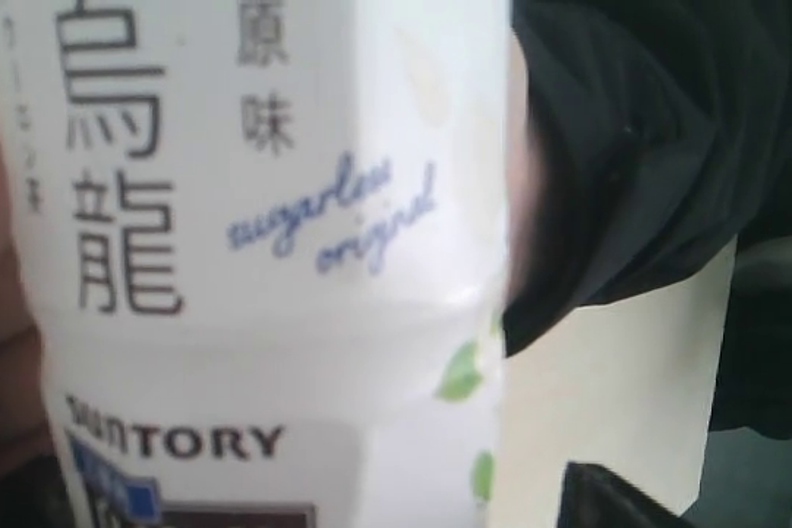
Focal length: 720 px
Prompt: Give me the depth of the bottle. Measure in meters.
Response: Roughly 0.073 metres

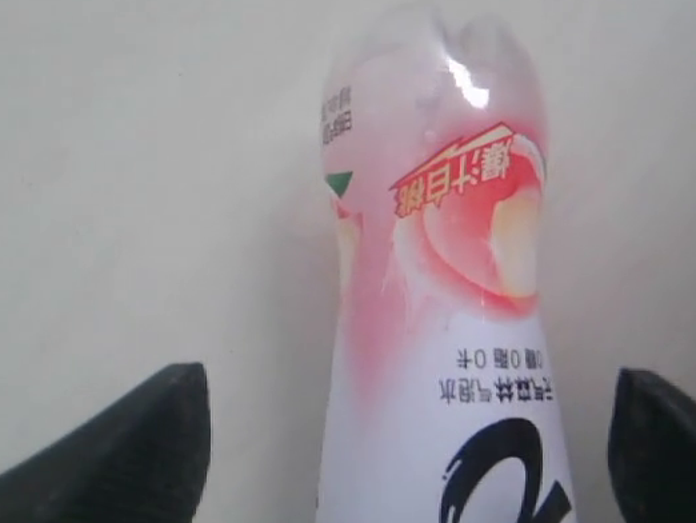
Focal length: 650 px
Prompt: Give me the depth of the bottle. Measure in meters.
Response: Roughly 0.142 metres

